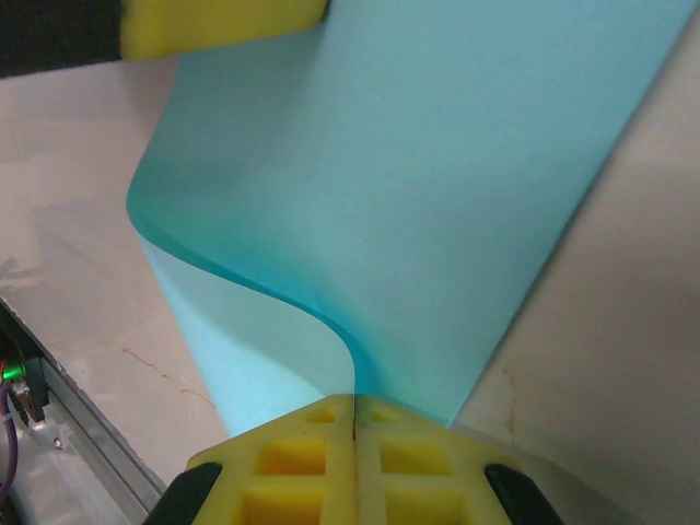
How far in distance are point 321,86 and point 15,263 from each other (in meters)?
0.290

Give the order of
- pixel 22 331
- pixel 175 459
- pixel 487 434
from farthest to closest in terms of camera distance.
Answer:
pixel 22 331, pixel 175 459, pixel 487 434

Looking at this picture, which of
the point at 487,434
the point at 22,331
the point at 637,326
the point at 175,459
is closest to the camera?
the point at 637,326

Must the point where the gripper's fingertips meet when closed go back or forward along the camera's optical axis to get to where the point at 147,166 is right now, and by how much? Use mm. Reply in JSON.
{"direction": "forward", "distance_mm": 29}

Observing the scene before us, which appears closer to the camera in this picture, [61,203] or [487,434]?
[487,434]

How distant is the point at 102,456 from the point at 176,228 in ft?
0.736

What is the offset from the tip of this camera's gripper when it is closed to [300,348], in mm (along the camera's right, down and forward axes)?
(-12, -14, 3)

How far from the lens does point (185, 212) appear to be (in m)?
0.115

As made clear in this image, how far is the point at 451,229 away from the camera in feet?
0.254

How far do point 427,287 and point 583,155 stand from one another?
0.032 meters

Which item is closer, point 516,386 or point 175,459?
point 516,386

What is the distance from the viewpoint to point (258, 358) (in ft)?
0.348

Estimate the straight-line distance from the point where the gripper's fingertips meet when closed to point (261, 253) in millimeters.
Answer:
42

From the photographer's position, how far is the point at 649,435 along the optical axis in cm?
6.5

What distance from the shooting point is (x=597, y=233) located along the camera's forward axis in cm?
6.3

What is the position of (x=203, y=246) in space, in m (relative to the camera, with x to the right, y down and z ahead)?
(-0.038, -0.004, 0.114)

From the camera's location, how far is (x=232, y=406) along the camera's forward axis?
119 mm

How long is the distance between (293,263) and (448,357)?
0.125ft

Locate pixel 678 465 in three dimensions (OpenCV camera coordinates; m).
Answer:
(0.049, 0.030, 0.064)

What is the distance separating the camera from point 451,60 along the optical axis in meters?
0.070

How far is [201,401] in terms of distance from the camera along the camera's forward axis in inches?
6.26

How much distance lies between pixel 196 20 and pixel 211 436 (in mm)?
146

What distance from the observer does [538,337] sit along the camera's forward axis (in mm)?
72

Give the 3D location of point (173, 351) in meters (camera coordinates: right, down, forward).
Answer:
(-0.067, 0.034, 0.163)

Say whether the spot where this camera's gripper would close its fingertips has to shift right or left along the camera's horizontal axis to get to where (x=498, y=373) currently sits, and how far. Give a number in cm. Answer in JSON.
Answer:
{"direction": "right", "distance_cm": 2.6}

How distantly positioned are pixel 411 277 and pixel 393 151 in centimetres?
2.3

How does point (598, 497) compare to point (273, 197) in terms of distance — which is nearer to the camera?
point (598, 497)
